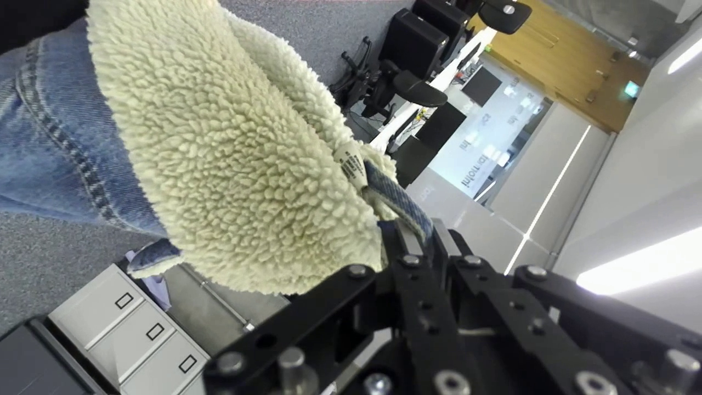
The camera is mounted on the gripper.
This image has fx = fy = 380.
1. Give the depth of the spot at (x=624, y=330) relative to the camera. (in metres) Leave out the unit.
0.10
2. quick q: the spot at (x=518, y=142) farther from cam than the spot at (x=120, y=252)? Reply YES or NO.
YES
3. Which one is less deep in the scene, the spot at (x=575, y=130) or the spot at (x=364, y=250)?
spot at (x=364, y=250)
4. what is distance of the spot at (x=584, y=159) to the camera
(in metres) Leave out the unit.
4.61
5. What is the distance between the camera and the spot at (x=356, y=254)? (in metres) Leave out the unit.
0.16
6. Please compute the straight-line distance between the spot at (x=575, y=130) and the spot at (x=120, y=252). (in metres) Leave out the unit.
5.17
